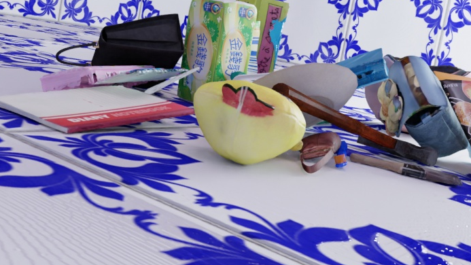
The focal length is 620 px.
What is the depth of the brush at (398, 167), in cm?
84.0
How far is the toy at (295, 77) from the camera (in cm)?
107.1
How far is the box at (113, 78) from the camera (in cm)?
97.6
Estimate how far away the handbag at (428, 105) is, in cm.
99.9
